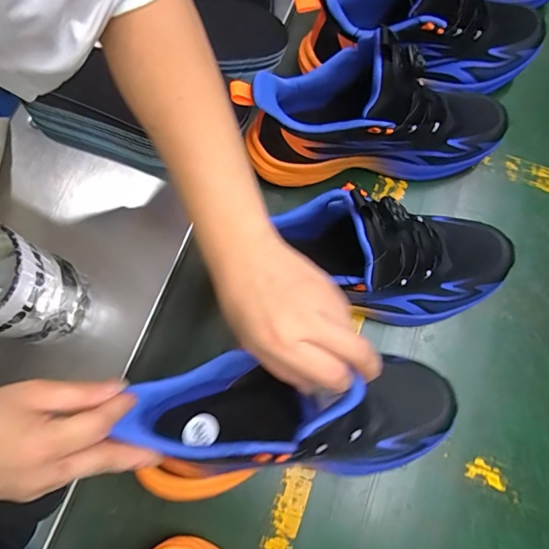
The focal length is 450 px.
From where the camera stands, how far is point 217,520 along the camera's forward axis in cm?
39.9

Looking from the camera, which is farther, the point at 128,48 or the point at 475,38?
the point at 475,38

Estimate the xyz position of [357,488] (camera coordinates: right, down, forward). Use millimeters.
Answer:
(71, 186, 410)

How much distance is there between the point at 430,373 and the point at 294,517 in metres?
0.17

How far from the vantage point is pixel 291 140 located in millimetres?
404

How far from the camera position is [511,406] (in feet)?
1.42

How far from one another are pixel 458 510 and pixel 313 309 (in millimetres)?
268

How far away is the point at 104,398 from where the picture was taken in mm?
287

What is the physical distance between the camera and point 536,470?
0.42m

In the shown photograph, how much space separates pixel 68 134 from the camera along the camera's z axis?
1.430 ft

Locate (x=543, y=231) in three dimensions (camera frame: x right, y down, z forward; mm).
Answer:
(274, -47, 477)

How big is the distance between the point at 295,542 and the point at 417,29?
474mm

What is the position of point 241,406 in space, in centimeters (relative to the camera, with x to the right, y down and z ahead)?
(-2.9, 11.1, 38.7)

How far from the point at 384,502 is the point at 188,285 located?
10.56 inches

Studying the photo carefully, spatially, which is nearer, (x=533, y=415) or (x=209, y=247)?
(x=209, y=247)

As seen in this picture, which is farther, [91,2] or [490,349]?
[490,349]

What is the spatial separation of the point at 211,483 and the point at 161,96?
0.939ft

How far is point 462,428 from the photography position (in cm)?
42.6

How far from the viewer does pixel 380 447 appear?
34.3 cm

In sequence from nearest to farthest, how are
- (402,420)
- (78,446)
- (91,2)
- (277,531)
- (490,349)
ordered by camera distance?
(91,2) → (78,446) → (402,420) → (277,531) → (490,349)

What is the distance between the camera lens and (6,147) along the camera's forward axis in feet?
1.46

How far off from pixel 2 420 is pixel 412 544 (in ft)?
1.13

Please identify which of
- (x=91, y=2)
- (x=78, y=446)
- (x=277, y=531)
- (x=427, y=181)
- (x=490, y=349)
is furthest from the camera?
(x=427, y=181)
